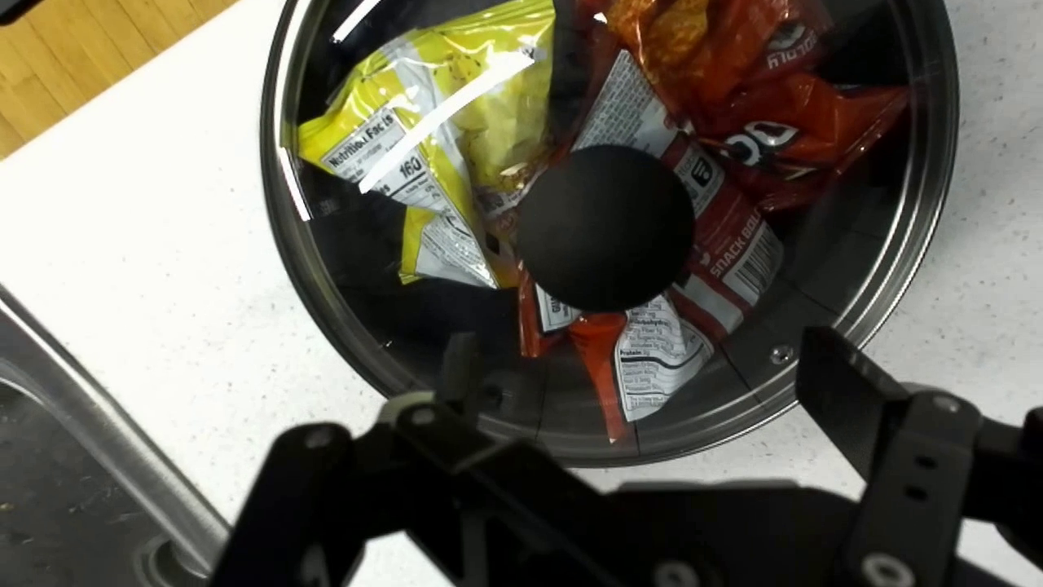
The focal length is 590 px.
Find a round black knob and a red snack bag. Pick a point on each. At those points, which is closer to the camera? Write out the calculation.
Round black knob: pixel (606, 217), depth ≈ 19.4 cm
Red snack bag: pixel (798, 125), depth ≈ 23.7 cm
Compare the depths: 19.4 < 23.7
Closer to the camera: round black knob
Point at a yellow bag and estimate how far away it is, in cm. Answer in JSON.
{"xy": [429, 133], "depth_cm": 22.3}
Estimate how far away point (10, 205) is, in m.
0.327
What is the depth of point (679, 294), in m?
0.242
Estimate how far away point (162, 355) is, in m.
0.361
